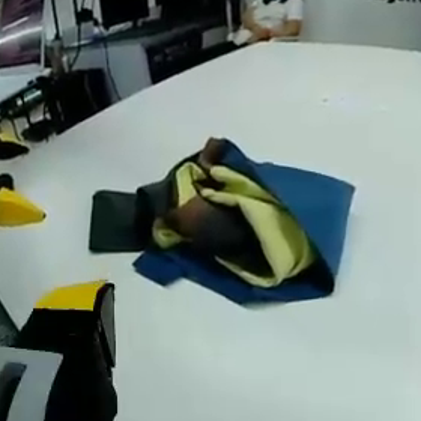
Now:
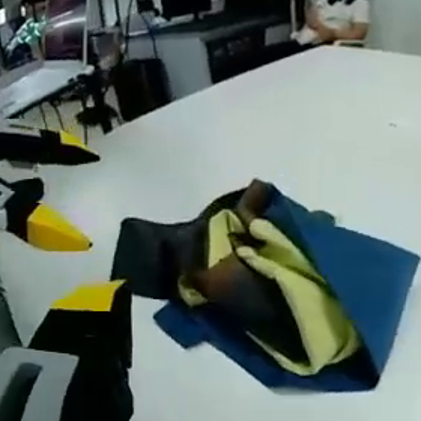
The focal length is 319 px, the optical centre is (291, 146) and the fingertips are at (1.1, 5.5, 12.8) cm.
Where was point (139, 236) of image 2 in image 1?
[111, 204]
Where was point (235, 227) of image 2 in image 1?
[197, 175]
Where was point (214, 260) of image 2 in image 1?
[183, 201]
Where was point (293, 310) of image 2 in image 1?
[255, 228]
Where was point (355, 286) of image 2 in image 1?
[305, 207]
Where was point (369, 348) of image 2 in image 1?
[323, 255]
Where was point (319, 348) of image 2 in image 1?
[280, 260]
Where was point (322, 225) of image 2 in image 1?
[271, 169]
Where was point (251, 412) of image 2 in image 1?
[227, 328]
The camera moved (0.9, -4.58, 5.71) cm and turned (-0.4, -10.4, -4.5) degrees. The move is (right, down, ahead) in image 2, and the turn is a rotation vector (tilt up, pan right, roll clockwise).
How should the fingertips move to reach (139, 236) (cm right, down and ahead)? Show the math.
In image 1: (111, 204)
Lens distortion: too large to triangulate
Depth ≈ 30.8 cm
Right of the camera ≈ -16.6 cm
Down from the camera ≈ 9.8 cm
Offset = (right, down, depth) − fingertips = (-16.6, 9.8, 30.8) − (1.1, 5.5, 12.8) = (-17.7, 4.3, 18.0) cm
Between the fingers? no
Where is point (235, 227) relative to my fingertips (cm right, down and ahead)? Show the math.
In image 1: (197, 175)
Lens distortion: small
Corrected for the turn = (197, 175) rotated by (0.4, 10.4, 4.5) degrees = (256, 167)
Shift in y = 167 − 227 = -60 px
Pixels from centre = 167 − 146 = 21 px
Depth = (focal length × move down − pixels from centre × move ahead) ÷ shift = (319 × (-4.58) − 21 × 5.71) ÷ (-60) = (-1461.02 − 119.91) ÷ (-60) = -1580.93 ÷ (-60) = 26.3 cm
Right of the camera ≈ -4.8 cm
Down from the camera ≈ 6.9 cm
Offset = (right, down, depth) − fingertips = (-4.8, 6.9, 26.3) − (1.1, 5.5, 12.8) = (-5.9, 1.4, 13.5) cm
Between the fingers? no
